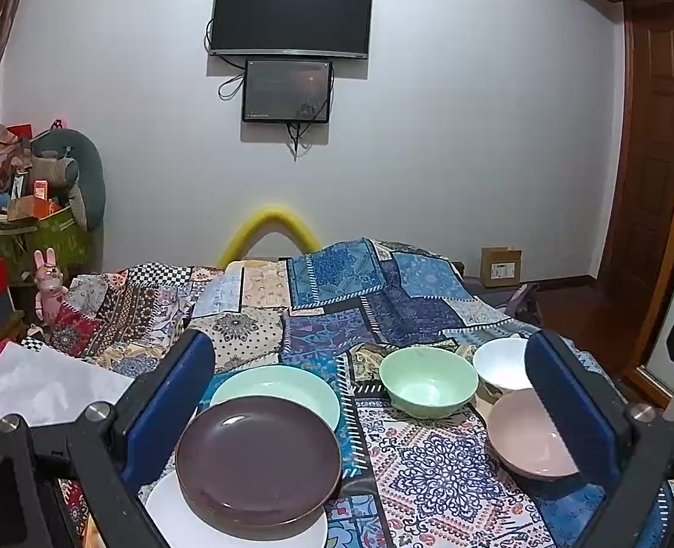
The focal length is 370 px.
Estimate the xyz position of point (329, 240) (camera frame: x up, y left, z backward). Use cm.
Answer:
(16.8, 4.0, -187.6)

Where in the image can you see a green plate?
(279, 390)

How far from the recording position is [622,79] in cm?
165.0

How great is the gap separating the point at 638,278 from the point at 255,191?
228.6cm

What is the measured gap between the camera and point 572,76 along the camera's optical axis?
1674mm

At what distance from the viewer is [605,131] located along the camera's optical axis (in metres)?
1.843

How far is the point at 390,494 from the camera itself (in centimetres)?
37.5

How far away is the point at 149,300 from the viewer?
107.3 centimetres

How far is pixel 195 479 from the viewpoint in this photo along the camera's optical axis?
1.206 feet

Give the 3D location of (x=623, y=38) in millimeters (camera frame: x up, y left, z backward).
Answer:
(1505, -1882, -1534)

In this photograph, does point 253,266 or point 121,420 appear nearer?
point 121,420

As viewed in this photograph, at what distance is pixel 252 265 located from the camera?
113.2 cm

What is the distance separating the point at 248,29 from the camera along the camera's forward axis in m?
1.361

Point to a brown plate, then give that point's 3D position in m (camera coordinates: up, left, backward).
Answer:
(258, 460), at (-0.228, 0.099, -0.408)

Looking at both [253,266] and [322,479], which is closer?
[322,479]

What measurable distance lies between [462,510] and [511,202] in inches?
76.01

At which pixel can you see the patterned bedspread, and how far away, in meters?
(431, 472), 0.395 meters

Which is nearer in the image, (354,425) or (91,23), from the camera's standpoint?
(354,425)

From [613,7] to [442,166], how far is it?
1.797 metres

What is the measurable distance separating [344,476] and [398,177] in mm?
1599

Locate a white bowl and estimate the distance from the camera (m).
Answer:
[503, 363], 0.587 m
